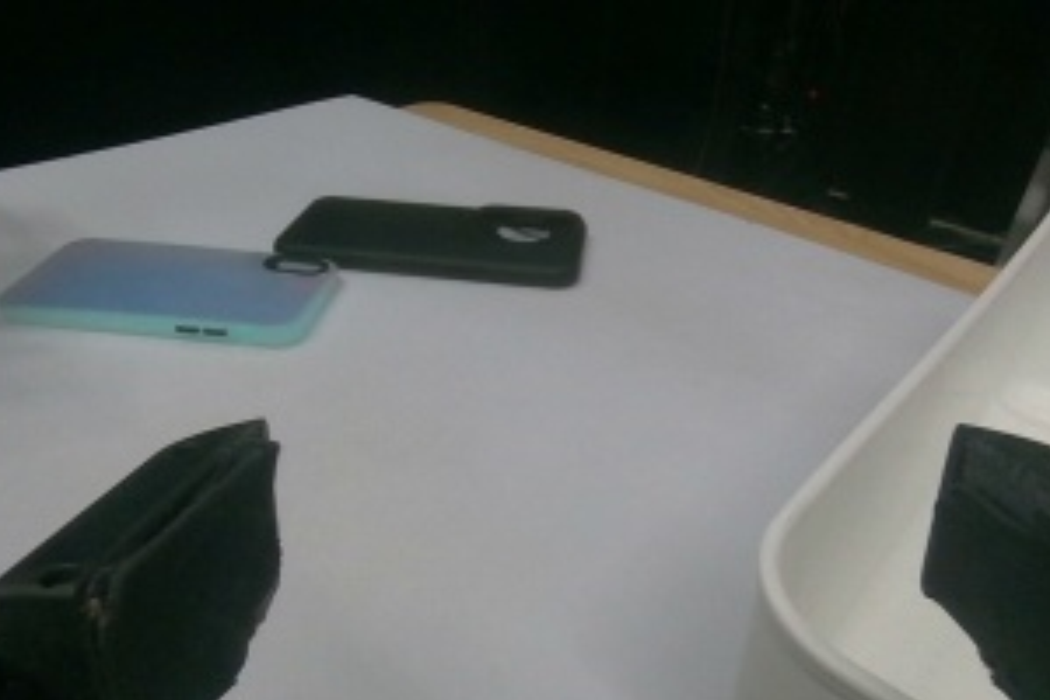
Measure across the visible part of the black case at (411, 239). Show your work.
True size ≈ 16.5 cm
Edge pixels: (282, 233), (582, 249)
Size in pixels = √((582 − 282)² + (249 − 233)²) = 300 px
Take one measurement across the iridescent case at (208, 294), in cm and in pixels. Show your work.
True size ≈ 15.4 cm
Edge pixels: (21, 277), (328, 305)
Size in pixels = √((328 − 21)² + (305 − 277)²) = 308 px
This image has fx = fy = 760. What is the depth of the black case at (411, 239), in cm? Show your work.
Depth = focal length × true size ÷ size in pixels = 760 × 16.5 ÷ 300 = 41.8 cm
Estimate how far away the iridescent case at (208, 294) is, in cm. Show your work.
Depth = focal length × true size ÷ size in pixels = 760 × 15.4 ÷ 308 = 38.0 cm
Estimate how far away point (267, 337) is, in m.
0.339
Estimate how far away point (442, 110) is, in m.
0.707
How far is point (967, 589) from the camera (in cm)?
8.4
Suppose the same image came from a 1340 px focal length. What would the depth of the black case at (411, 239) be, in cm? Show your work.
Depth = focal length × true size ÷ size in pixels = 1340 × 16.5 ÷ 300 = 73.7 cm
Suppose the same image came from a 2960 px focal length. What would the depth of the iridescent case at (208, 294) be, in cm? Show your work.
Depth = focal length × true size ÷ size in pixels = 2960 × 15.4 ÷ 308 = 148.0 cm
